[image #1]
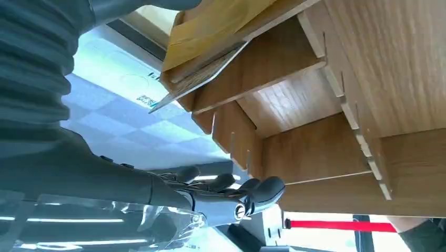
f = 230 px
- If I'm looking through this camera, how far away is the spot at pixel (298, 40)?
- 125mm
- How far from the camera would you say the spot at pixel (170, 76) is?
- 161mm
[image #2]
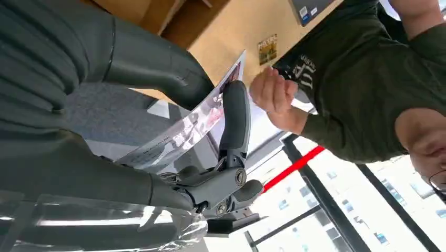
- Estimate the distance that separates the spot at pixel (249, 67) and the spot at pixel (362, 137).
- 430mm
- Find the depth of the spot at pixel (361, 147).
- 721mm
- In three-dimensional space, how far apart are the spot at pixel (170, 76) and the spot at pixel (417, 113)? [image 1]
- 180mm
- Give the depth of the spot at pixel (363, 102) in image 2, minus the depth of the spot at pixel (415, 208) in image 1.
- 550mm
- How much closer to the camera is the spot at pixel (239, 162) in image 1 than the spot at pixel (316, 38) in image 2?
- 643mm
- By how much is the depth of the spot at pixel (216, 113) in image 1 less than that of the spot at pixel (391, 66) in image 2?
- 471mm
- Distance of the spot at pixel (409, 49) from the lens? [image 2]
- 664mm
